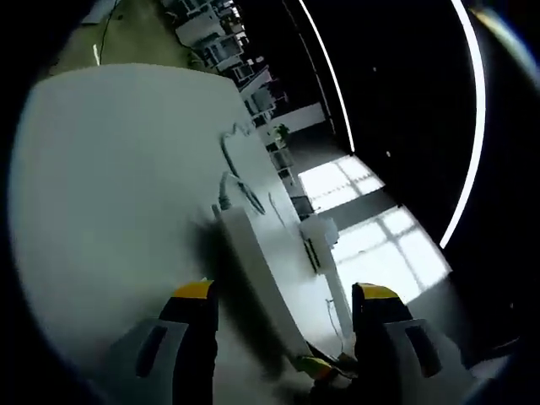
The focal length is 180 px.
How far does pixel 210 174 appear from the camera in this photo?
23.6 centimetres

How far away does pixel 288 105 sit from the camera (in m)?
5.32

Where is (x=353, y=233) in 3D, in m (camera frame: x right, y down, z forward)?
(1.289, 0.546, 3.003)

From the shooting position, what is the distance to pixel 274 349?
7.10 inches

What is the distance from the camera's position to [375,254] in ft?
8.32

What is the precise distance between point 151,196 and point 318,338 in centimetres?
58.5

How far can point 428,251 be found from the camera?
2.08 m

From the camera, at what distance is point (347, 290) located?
91.94 inches

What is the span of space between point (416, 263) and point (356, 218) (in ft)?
4.74

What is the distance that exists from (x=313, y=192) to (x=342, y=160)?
56.10 inches

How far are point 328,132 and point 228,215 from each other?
6.39 m

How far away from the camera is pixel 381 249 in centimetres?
254.2

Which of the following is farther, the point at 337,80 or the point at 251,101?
the point at 337,80

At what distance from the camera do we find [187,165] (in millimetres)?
182

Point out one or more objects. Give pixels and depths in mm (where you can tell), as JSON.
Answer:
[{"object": "table", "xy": [110, 169]}, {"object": "strip", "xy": [253, 266], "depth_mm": 146}, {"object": "white box", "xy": [316, 240], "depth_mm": 1180}]

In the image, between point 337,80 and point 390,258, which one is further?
point 337,80

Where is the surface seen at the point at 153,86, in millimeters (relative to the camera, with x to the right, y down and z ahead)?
(-153, -139, 133)

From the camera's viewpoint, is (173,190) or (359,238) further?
(359,238)
